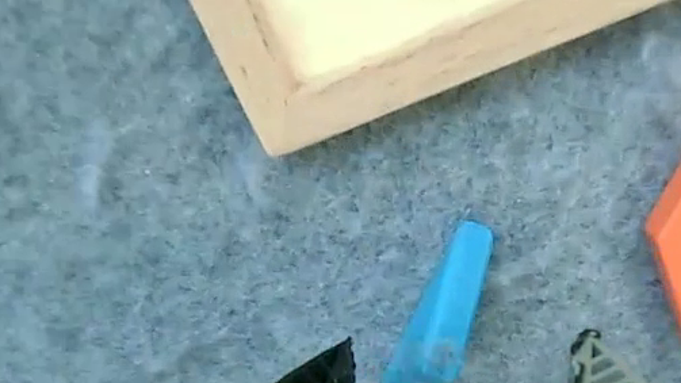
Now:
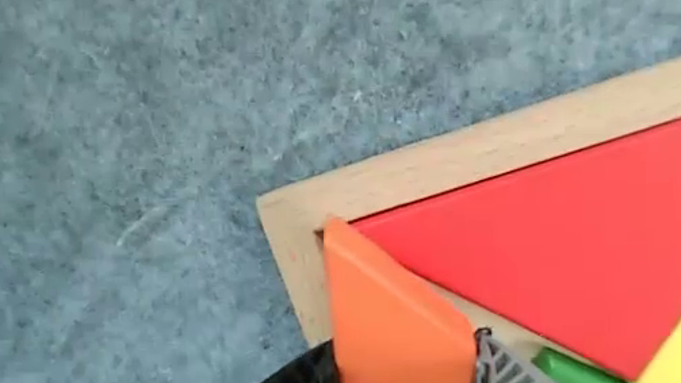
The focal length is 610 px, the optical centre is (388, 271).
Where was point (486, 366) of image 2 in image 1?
on the gripper
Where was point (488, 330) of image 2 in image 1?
moved
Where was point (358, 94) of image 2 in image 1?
out of view
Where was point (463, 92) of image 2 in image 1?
out of view
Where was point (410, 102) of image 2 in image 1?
out of view
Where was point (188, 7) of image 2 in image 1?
out of view
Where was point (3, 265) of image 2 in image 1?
out of view
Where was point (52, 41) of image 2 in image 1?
out of view
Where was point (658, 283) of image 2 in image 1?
out of view
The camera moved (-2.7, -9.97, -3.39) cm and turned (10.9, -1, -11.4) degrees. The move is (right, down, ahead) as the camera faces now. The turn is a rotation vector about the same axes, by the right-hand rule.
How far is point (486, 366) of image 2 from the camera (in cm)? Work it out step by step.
In image 1: it moves with the camera, so can't triangulate
Depth ~ 11.4 cm
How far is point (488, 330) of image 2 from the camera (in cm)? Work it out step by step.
In image 1: it moved, so can't triangulate
Depth ~ 12.5 cm
